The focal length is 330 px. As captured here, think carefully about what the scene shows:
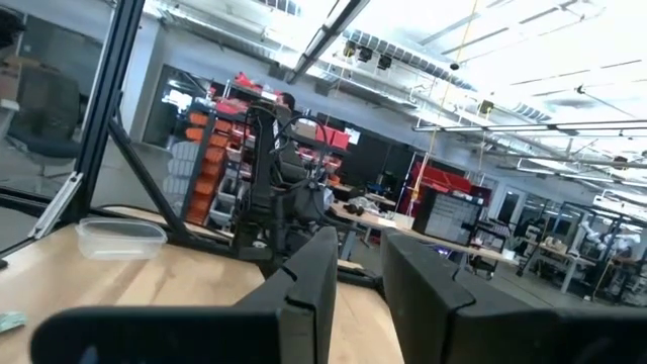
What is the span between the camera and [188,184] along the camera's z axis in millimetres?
2613

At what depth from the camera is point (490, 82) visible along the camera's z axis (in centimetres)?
448.5

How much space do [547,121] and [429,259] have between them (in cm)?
577.6

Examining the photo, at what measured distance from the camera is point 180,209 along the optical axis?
2618 mm

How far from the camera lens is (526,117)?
16.005ft

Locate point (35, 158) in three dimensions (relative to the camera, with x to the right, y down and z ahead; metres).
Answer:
(-2.405, -0.211, 2.693)

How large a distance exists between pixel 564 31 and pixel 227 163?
3525mm

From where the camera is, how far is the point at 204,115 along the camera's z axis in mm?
2675

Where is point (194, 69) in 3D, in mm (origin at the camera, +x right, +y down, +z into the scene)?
(-2031, -1775, 5056)

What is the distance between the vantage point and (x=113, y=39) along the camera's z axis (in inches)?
25.59

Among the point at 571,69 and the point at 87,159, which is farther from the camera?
the point at 571,69

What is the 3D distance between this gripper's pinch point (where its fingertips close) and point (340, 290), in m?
0.718

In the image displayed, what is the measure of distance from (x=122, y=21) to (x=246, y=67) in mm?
4820

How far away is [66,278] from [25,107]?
3.239 m

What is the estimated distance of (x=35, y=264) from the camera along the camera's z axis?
50.2 centimetres

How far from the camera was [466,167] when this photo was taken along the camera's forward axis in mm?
5392

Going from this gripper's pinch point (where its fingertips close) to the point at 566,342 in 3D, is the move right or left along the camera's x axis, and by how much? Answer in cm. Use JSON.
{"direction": "right", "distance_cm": 1.6}

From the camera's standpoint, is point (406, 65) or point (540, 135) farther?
point (540, 135)

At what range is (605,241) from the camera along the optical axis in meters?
5.031

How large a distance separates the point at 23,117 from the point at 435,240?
3.579 meters

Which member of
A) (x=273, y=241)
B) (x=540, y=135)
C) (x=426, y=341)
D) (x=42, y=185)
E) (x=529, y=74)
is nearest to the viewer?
(x=426, y=341)

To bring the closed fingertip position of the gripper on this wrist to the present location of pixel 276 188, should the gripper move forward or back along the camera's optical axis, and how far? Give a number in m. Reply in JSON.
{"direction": "forward", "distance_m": 0.553}

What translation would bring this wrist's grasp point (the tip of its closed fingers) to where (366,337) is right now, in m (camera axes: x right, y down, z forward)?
(0.065, 0.266, 0.495)

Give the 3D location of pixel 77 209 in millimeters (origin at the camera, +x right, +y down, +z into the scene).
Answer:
(-519, 55, 679)

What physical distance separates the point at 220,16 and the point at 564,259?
6.430 m

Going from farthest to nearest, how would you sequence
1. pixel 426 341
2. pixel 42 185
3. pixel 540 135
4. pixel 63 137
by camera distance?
pixel 540 135
pixel 63 137
pixel 42 185
pixel 426 341

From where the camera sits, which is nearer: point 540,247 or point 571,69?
point 571,69
